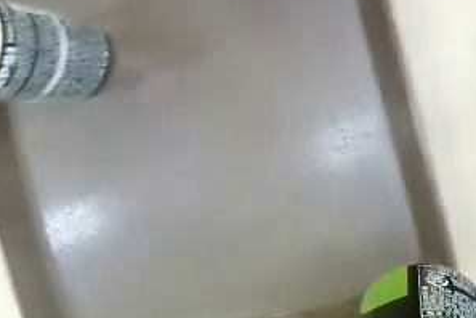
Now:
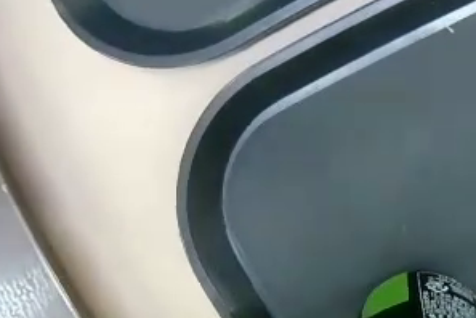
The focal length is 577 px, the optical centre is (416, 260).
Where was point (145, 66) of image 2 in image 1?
out of view
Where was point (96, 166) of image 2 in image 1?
[432, 11]
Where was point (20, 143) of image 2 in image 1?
out of view
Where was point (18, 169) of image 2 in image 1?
out of view
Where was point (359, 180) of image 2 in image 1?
out of view
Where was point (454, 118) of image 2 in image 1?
out of view
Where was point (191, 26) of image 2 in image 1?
out of view
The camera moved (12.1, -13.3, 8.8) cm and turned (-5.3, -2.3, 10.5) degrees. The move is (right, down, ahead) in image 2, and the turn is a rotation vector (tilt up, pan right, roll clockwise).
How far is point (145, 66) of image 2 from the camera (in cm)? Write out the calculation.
In image 1: out of view, so can't triangulate
Estimated depth ≈ 19.3 cm
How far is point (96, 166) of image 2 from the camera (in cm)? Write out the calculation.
In image 1: (432, 11)
Lens distortion: too large to triangulate
Estimated depth ≈ 20.7 cm
